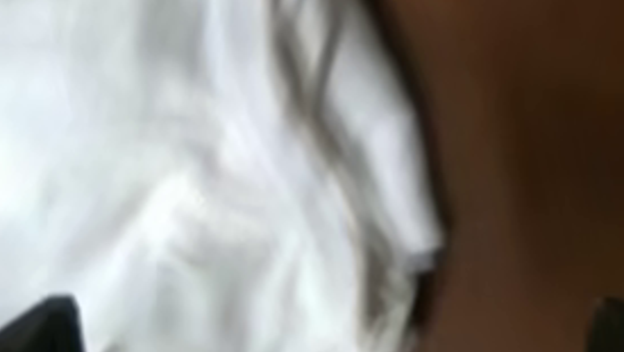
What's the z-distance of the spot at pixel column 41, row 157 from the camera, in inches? 8.6 in
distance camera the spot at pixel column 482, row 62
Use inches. 10.5 in
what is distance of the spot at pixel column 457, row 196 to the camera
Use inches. 10.4 in
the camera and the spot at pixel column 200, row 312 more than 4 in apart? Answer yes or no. yes
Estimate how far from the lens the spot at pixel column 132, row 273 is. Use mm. 227 mm
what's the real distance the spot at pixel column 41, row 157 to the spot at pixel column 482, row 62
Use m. 0.154 m
